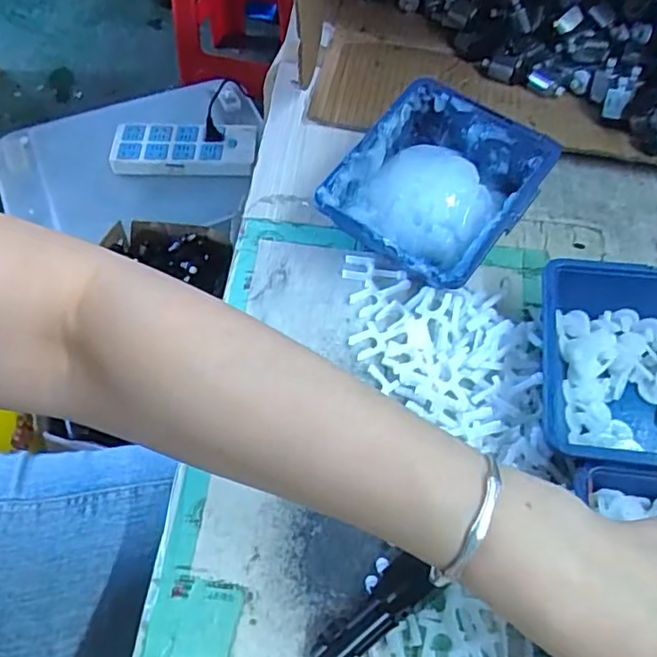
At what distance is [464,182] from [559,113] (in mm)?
139

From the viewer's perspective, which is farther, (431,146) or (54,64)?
(54,64)

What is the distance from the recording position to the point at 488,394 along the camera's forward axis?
337 mm

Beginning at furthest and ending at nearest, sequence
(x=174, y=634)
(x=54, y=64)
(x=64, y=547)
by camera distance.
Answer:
(x=54, y=64) > (x=64, y=547) > (x=174, y=634)

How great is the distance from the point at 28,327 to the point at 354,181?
23.3 centimetres

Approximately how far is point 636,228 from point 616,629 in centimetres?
31.6

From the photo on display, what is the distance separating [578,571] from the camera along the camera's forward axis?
19.4 centimetres

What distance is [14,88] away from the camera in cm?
146.2

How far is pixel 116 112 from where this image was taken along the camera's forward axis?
1050mm

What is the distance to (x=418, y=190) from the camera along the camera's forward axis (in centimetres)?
39.1

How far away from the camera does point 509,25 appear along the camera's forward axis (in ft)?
1.616

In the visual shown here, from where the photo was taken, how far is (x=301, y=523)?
311mm

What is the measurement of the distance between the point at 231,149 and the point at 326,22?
478 mm

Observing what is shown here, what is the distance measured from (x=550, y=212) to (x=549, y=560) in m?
0.294

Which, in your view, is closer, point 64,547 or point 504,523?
point 504,523

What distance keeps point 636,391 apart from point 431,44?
344 mm

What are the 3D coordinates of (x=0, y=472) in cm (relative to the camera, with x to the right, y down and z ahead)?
(-22.2, 9.7, 40.2)

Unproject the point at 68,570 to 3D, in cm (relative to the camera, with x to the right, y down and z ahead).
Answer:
(-15.2, 14.1, 34.8)

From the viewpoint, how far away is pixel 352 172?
1.247 feet

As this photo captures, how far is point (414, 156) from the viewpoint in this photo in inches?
16.11

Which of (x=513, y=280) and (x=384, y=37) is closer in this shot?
(x=513, y=280)

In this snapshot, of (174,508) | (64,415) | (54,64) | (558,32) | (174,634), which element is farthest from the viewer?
(54,64)

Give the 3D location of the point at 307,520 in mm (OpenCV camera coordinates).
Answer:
(-11, 101, 312)
